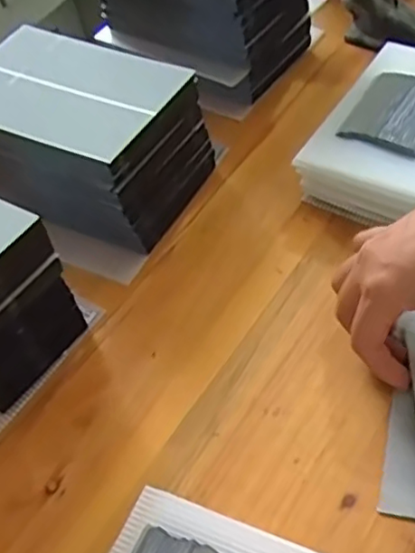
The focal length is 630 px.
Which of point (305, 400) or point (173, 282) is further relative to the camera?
point (173, 282)

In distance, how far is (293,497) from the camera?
339 mm

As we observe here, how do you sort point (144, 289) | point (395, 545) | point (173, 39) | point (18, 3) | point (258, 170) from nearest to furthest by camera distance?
point (395, 545), point (144, 289), point (258, 170), point (173, 39), point (18, 3)

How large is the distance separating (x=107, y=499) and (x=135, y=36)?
0.423 m

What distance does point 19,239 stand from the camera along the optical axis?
0.357m

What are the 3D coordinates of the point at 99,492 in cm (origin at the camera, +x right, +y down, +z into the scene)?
(-6.2, 12.5, 36.3)

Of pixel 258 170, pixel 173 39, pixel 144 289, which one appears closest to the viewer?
pixel 144 289

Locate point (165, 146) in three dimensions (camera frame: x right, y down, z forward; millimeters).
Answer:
(-29, -92, 458)

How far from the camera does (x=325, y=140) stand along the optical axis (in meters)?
0.454

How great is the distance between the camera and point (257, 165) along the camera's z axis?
0.522 metres

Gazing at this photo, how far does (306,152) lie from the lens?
0.450 meters

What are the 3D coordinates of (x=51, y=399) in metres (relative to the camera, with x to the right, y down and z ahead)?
(-0.099, 0.079, 0.409)

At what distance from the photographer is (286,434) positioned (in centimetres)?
36.7

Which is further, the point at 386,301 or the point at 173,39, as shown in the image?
the point at 173,39

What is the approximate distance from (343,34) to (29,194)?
0.344m

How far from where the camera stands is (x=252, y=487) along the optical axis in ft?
1.136

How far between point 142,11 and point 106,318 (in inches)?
11.51

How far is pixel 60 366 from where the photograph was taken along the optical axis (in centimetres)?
42.8

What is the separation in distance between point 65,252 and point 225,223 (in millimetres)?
123

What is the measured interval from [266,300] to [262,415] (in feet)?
0.294

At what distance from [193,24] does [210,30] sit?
0.060ft

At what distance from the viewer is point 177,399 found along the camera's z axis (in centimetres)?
39.7
